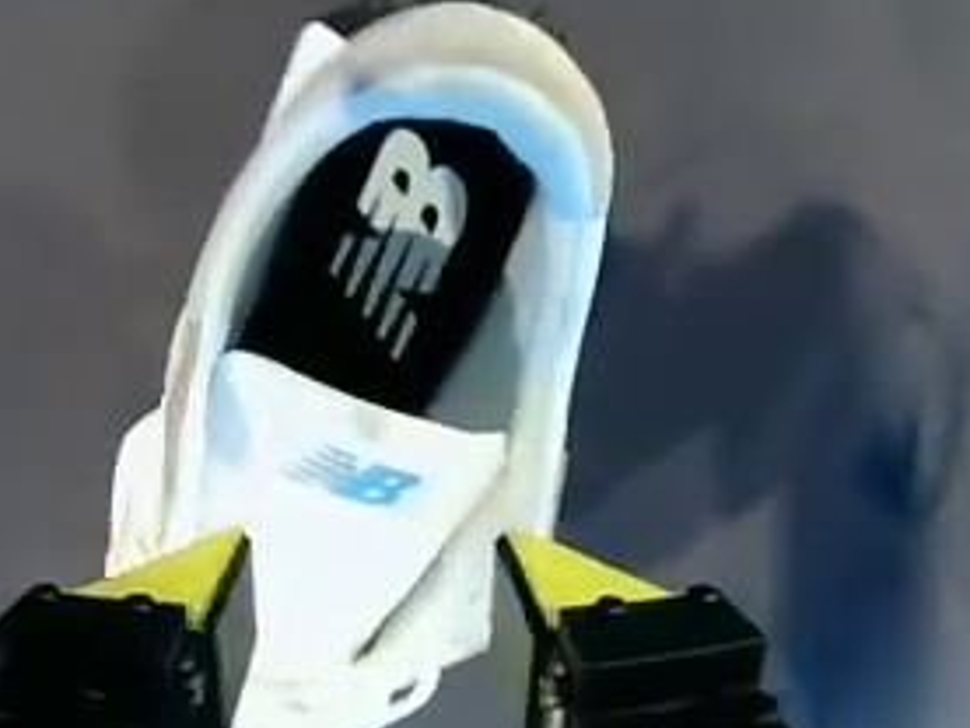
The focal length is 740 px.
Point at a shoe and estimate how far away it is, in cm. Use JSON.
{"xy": [372, 365], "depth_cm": 20.6}
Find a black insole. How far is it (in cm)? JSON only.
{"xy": [379, 278], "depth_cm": 20.2}
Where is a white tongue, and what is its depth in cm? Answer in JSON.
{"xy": [348, 488], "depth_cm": 15.4}
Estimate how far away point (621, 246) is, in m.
0.247
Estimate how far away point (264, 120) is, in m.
0.232
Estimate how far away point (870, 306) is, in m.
0.258
